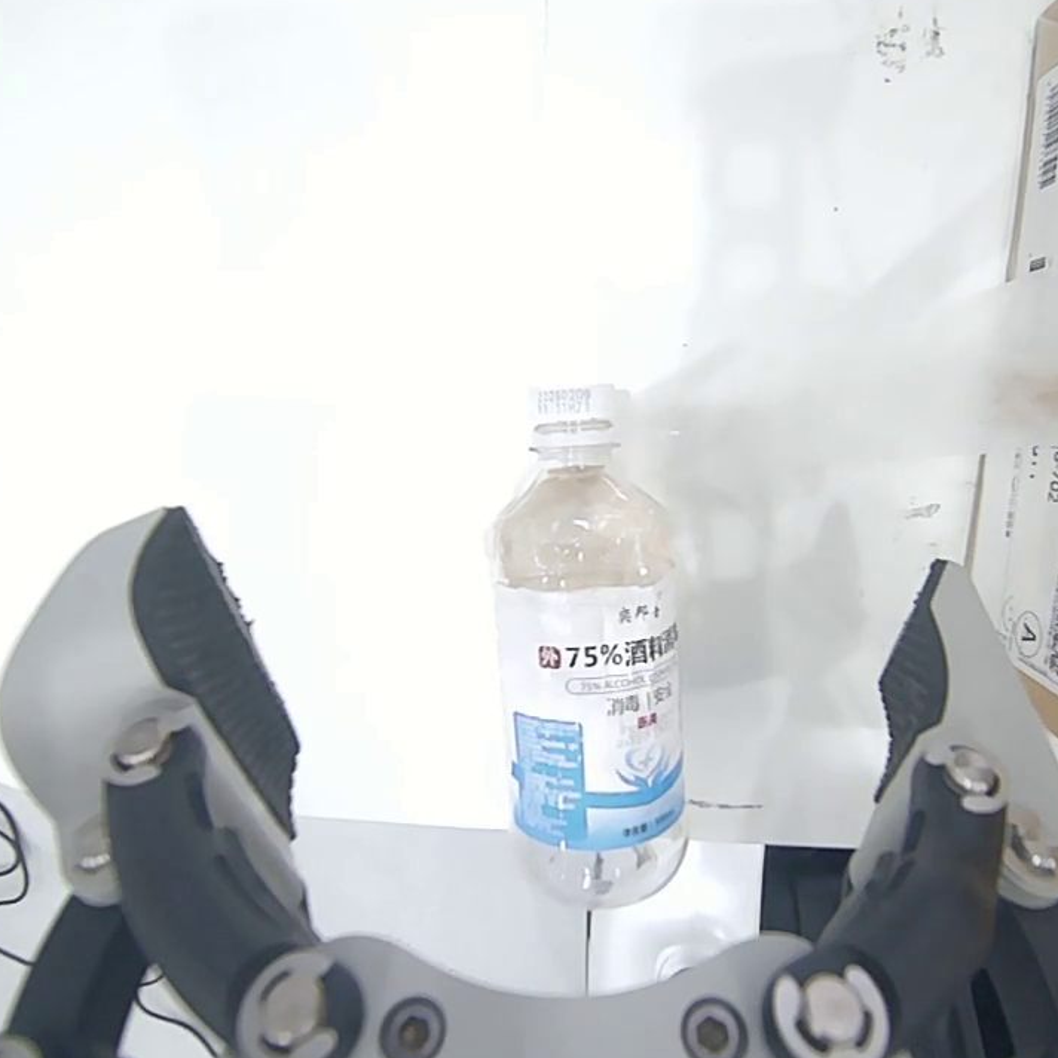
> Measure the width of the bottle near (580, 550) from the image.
5.7 cm
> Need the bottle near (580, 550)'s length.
17.2 cm
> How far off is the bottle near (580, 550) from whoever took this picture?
21.5 cm
